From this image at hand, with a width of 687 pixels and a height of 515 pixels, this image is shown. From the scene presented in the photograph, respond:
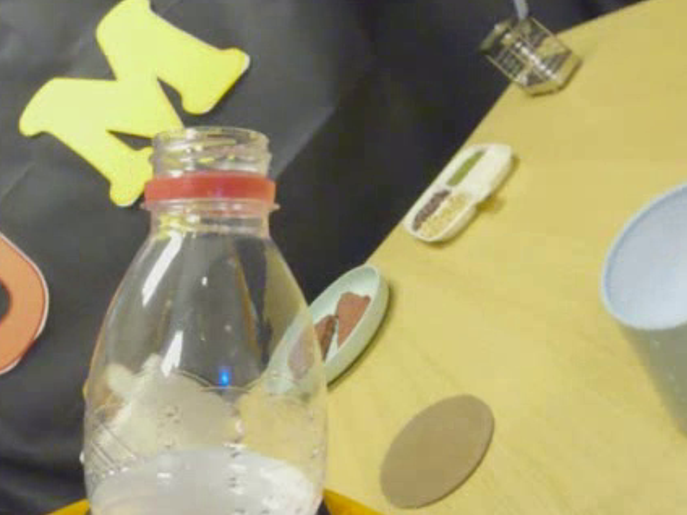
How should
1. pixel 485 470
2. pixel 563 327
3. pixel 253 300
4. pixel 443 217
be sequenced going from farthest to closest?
pixel 443 217 → pixel 563 327 → pixel 485 470 → pixel 253 300

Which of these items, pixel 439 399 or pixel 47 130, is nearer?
pixel 439 399

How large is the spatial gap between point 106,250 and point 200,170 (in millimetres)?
758

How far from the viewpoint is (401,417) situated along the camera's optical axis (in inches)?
17.18

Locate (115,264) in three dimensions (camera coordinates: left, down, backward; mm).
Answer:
(357, 10, -786)

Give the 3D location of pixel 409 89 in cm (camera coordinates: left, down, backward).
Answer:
(-12.3, -31.9, -85.3)

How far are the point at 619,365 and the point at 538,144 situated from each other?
44.1 cm

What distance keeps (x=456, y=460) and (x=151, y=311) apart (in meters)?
0.305

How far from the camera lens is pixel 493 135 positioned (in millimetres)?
813

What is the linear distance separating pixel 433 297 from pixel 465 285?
0.047 m

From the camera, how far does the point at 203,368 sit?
0.330 feet

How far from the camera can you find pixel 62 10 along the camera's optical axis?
780 millimetres

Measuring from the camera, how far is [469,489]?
31.0 centimetres

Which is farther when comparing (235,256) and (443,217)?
(443,217)

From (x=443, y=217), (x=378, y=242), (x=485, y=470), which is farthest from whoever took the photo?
(x=378, y=242)

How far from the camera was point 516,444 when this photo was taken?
317 millimetres

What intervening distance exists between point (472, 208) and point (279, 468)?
1.937 feet

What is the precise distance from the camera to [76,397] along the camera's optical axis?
785 millimetres

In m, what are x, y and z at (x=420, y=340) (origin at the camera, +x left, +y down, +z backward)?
(-0.079, 0.093, -0.523)

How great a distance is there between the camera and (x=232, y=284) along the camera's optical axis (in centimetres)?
10.7

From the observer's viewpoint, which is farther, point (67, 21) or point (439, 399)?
point (67, 21)

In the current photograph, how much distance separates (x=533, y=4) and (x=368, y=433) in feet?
3.081

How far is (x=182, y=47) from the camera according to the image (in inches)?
31.57
